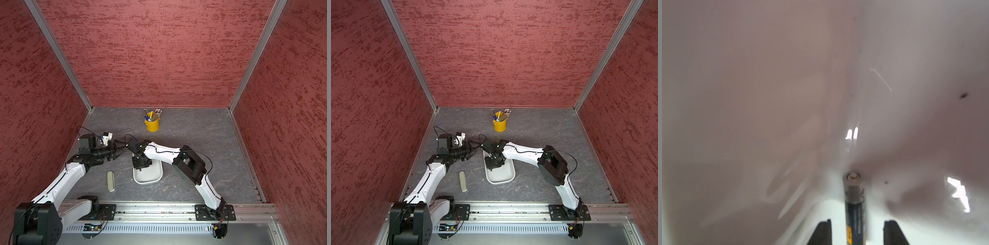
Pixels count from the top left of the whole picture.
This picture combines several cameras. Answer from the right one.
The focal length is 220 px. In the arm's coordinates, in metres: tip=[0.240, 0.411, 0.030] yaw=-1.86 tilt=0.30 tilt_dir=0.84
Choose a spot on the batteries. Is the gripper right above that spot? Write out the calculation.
Batteries: pixel (853, 215)
Where the gripper would land: (860, 218)
Offset right in the image ≈ -0.003 m
Offset up in the image ≈ 0.001 m
Image right, in the arm's axes = (cos(yaw), sin(yaw)) = (cos(-1.86), sin(-1.86)) = (-0.285, -0.958)
Image up, in the arm's axes = (-sin(yaw), cos(yaw)) = (0.958, -0.285)
Move = offset right × image right + offset up × image up = -0.003 × (-0.285, -0.958) + 0.001 × (0.958, -0.285) = (0.002, 0.003) m
Goal = tip + move = (0.240, 0.411) + (0.002, 0.003) = (0.242, 0.414) m
Length of the move = √(0.002² + 0.003²) = 0.004 m
Lined up (within 0.02 m)? 0.004 < 0.02, so yes
